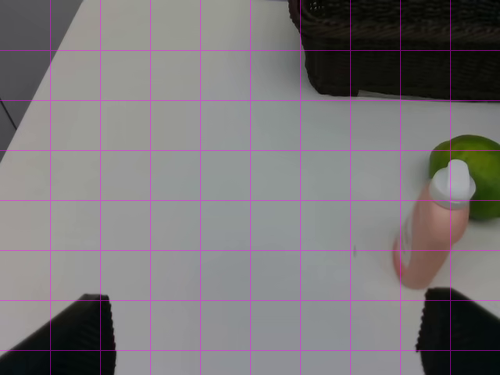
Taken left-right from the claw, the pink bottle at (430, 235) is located 14 centimetres right.
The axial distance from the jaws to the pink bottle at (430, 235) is 17 centimetres.
